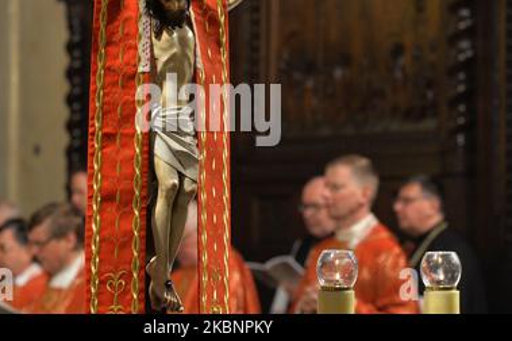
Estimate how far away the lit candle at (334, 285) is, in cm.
932.0
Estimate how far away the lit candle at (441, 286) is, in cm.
953.1
